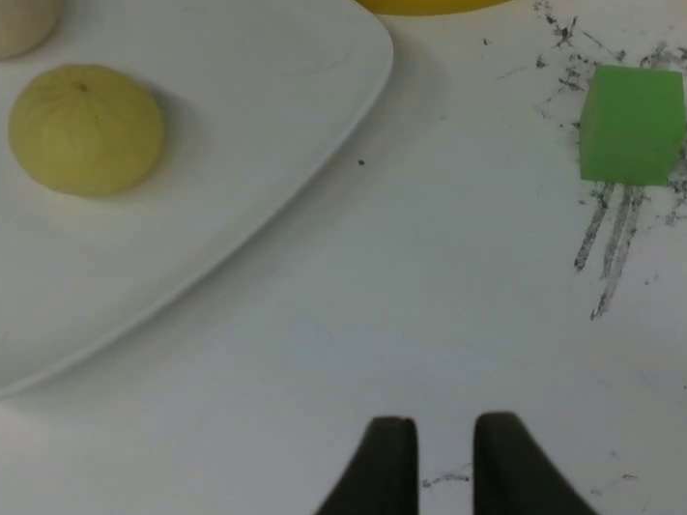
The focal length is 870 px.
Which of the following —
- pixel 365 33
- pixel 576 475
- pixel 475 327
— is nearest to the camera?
pixel 576 475

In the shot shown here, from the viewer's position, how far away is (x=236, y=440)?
0.309 m

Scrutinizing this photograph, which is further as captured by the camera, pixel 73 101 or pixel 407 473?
pixel 73 101

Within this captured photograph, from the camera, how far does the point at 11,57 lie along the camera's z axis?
39.8cm

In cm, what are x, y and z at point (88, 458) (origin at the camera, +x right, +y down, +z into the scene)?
(-8.7, 6.9, 30.8)

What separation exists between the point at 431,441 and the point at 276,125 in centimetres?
15.0

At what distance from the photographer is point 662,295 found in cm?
33.3

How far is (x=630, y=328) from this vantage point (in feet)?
1.070

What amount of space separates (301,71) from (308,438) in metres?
0.165

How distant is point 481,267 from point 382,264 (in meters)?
0.039

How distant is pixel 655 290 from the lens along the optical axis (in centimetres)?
33.4

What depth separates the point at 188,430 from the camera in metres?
0.311

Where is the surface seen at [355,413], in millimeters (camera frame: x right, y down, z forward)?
(4, 56, 313)

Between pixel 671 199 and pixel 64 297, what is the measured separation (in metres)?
0.243

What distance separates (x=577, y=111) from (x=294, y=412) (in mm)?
183

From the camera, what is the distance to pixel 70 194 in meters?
0.347

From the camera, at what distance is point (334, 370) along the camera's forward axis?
1.054 feet

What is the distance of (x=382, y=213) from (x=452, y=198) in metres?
0.030

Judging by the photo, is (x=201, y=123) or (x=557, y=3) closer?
(x=201, y=123)

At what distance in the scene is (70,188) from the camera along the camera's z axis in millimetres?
340

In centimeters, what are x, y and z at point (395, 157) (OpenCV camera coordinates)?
(2.2, -4.3, 37.1)

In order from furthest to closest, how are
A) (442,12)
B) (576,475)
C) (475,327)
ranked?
(442,12)
(475,327)
(576,475)

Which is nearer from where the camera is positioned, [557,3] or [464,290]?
[464,290]
